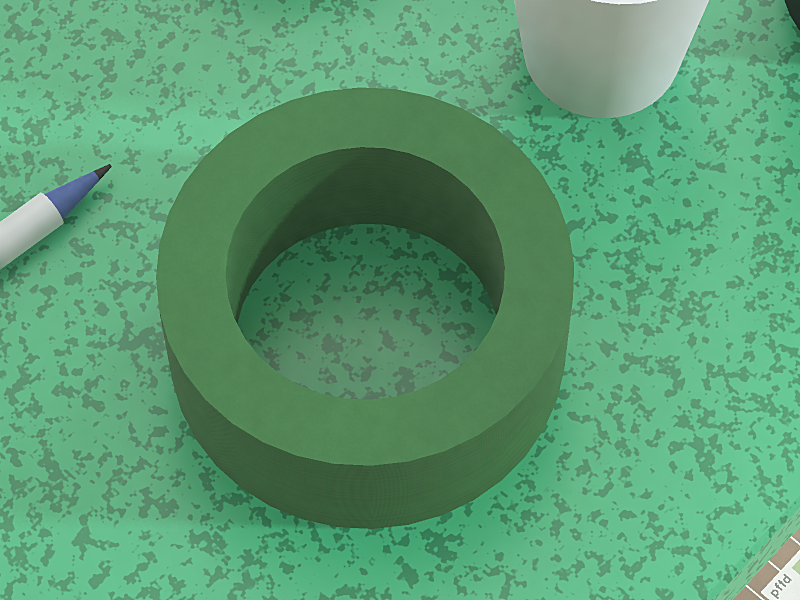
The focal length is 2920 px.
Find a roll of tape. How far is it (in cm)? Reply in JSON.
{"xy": [355, 182], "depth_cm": 82.9}
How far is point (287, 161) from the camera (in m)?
0.808
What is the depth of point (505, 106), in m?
0.870
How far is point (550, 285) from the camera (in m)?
0.792
